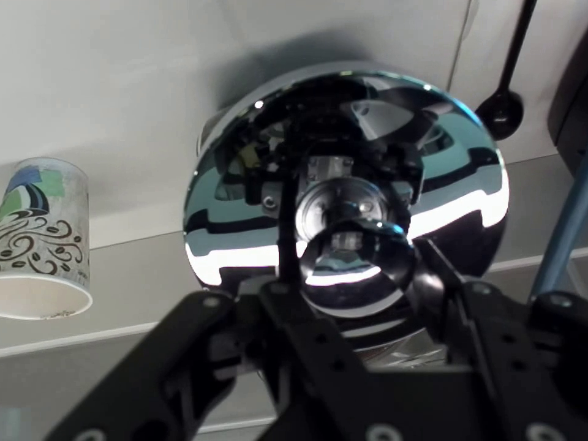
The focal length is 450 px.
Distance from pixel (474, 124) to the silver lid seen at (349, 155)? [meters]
0.048
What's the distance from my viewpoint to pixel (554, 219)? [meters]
0.435
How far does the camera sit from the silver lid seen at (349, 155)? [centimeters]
17.0
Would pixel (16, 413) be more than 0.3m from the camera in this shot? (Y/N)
Y
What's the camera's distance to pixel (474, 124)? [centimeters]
17.1
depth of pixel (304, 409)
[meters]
0.085
